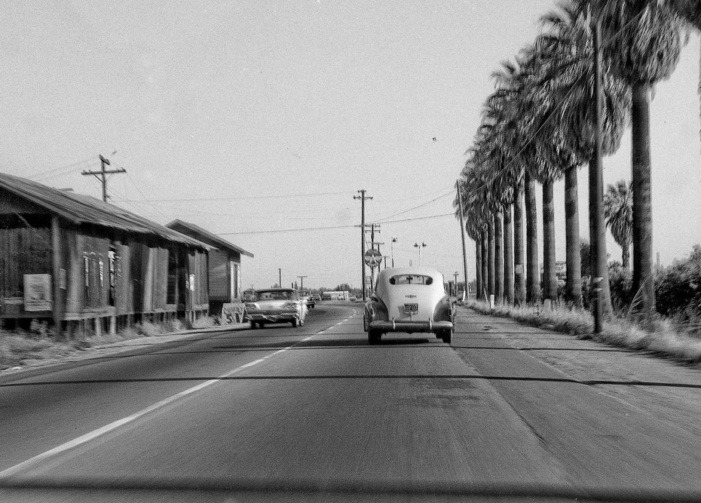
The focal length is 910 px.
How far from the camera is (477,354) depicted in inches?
771

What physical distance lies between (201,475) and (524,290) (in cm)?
4880

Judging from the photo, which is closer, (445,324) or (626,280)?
(445,324)

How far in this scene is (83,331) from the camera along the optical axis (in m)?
29.5

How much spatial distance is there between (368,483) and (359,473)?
0.39 m

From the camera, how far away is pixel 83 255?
30.1 m

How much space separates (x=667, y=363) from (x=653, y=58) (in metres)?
12.3

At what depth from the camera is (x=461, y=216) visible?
7162cm

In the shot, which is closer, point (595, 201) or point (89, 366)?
point (89, 366)

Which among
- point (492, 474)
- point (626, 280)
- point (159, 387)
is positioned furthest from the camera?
point (626, 280)

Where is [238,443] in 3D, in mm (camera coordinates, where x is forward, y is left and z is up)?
(8573, 1044, -1803)

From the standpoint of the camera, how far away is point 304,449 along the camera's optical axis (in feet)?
26.8

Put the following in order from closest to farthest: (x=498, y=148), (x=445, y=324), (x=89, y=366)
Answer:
(x=89, y=366), (x=445, y=324), (x=498, y=148)

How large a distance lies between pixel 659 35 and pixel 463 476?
21722mm

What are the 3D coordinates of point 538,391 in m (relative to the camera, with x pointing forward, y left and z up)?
(12.38, -2.61, -1.93)

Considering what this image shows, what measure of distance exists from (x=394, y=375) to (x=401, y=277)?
817 cm

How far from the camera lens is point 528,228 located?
5126 cm

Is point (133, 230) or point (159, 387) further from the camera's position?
point (133, 230)

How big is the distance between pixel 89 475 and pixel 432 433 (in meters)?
3.30

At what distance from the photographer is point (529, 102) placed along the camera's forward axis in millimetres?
41365

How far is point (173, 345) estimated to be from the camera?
26.4 m

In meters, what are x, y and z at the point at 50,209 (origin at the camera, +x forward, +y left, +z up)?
(27.25, 8.76, 1.23)

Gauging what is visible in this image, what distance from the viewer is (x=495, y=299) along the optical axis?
66.5 meters
